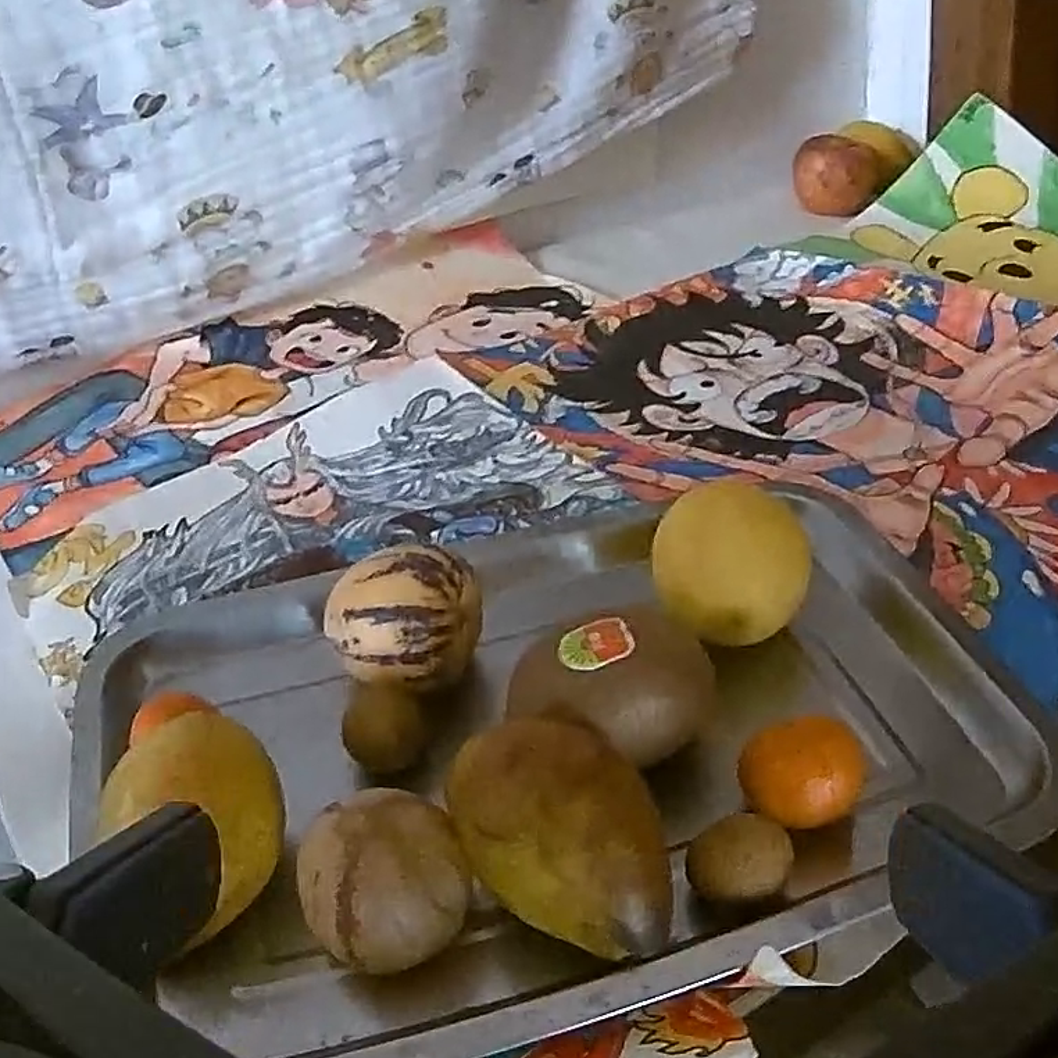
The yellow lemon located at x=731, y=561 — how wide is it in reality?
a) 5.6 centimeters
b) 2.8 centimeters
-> a
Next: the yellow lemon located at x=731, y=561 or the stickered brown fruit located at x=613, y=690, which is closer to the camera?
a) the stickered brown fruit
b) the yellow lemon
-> a
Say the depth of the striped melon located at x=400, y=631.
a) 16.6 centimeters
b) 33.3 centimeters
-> b
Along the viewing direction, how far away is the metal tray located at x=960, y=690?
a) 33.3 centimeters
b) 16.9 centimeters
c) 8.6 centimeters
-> a
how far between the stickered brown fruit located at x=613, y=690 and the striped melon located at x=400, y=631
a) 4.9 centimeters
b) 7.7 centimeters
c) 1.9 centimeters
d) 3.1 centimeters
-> b
